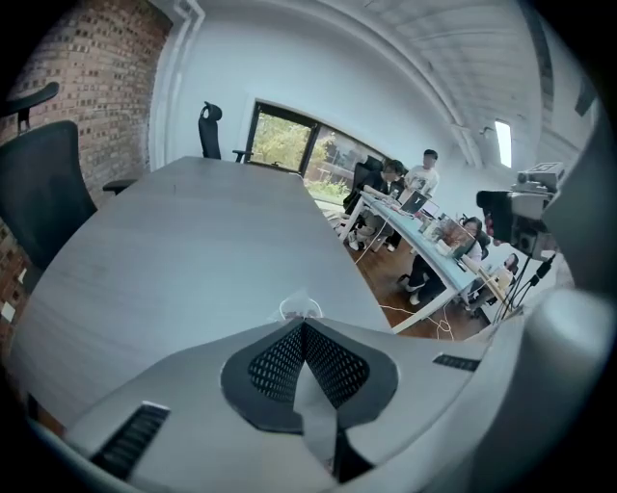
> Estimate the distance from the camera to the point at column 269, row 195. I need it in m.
~0.57 metres.
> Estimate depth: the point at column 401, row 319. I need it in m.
~1.25 metres.
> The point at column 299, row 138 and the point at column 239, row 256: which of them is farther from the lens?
The point at column 299, row 138.
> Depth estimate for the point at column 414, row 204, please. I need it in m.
~1.24 metres.
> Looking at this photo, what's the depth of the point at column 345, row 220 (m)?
~1.95 metres.
